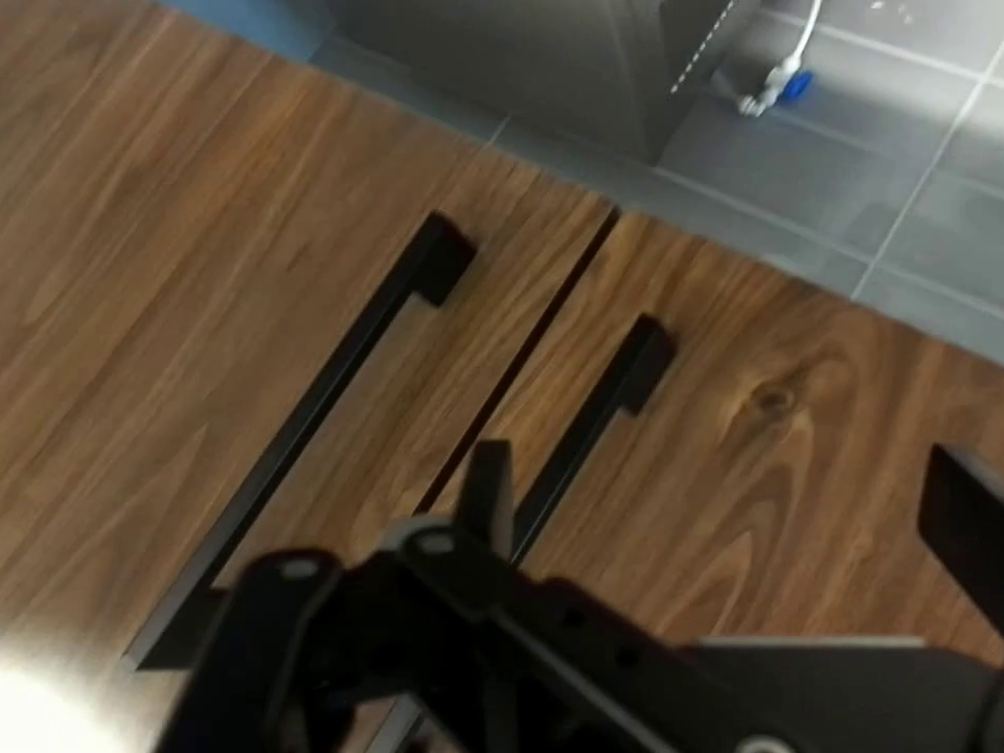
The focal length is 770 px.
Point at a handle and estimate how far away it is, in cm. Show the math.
Location: (440, 252)
Edges: (148, 669), (456, 229)
Size in pixels = √((456 − 148)² + (669 − 229)²) = 537 px
Real size ≈ 21.4 cm
Depth = focal length × real size ÷ size in pixels = 770 × 21.4 ÷ 537 = 30.7 cm
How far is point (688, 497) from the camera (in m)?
0.294
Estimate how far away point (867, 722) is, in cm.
8.3
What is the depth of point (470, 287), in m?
0.348
